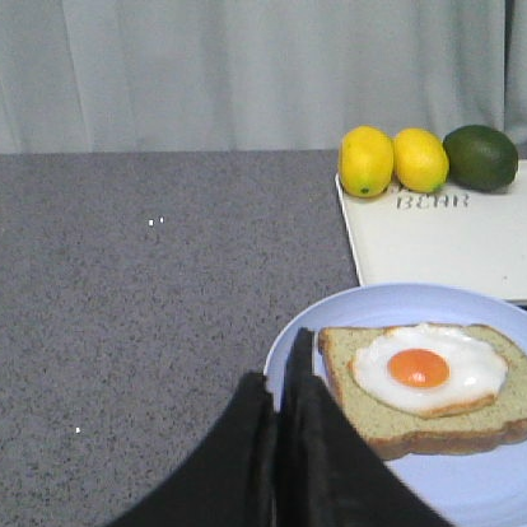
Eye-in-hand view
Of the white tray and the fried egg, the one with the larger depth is the white tray.
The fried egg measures 10 cm across.
